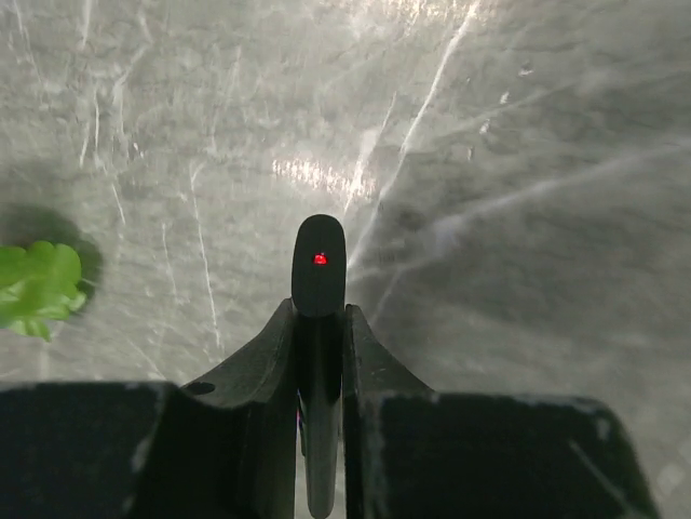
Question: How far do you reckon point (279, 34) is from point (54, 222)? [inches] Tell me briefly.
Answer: Roughly 6.7 inches in a straight line.

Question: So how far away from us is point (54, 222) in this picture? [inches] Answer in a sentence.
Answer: I'd estimate 9.1 inches.

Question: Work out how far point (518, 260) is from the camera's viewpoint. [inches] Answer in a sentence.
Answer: The depth is 6.1 inches.

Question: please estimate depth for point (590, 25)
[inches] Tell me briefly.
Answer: Approximately 4.7 inches.

